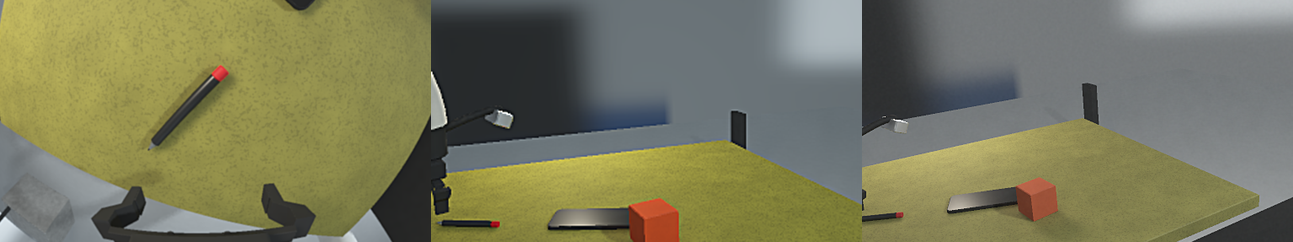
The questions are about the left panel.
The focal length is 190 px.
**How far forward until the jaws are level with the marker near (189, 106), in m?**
0.059

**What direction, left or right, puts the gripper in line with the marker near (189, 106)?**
left

